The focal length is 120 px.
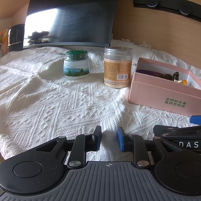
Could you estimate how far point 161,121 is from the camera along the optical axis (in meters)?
0.18

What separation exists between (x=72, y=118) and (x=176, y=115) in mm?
209

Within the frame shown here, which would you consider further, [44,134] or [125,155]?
[44,134]

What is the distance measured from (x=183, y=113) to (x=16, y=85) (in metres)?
0.46

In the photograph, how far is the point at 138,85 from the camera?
211 millimetres

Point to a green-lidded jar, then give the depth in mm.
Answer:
[76, 65], 299 mm

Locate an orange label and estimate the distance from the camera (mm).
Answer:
(117,68), 264 mm

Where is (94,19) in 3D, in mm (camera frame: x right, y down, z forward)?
(-31, -328, 380)

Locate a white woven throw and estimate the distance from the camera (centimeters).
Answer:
(49, 101), 22.9 centimeters

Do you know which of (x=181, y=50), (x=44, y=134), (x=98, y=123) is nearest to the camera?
(x=44, y=134)

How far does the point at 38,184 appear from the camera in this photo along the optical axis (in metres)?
0.04

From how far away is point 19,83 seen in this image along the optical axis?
0.30 meters

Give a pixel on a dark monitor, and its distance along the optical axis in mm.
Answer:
(71, 23), 436 mm

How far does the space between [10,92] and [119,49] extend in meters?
0.31

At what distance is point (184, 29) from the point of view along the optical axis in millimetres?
319

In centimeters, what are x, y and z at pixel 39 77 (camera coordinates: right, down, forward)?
(-19.1, -7.3, 31.9)

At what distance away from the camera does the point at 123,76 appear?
10.77 inches

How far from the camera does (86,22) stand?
0.40m

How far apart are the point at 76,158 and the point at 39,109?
176 mm

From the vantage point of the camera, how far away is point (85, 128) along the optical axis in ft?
0.56

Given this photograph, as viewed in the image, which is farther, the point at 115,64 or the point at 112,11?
the point at 112,11
